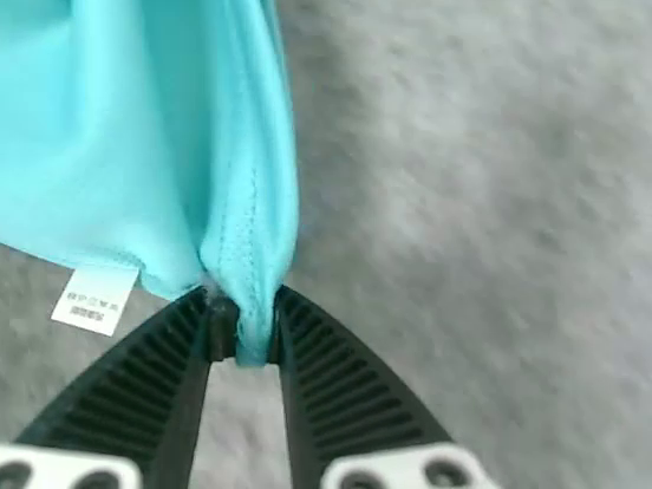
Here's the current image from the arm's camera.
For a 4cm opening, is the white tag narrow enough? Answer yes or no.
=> yes
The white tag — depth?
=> Somewhere near 15.5cm.
